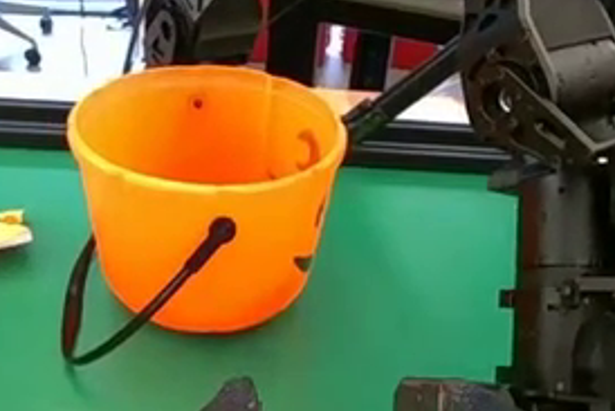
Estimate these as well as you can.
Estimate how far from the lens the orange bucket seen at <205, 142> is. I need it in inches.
22.1 in.
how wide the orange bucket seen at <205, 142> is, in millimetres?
Close to 150 mm.
